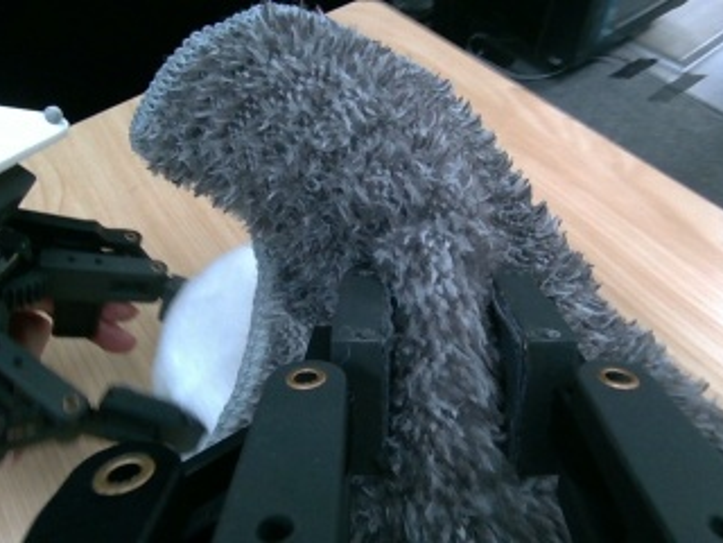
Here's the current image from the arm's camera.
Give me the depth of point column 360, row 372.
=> Around 2.9 inches
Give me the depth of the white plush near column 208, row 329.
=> Around 7.6 inches
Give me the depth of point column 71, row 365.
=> Around 11.6 inches
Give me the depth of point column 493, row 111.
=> Around 15.5 inches
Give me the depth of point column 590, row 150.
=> Around 14.3 inches
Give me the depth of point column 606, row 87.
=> Around 54.6 inches
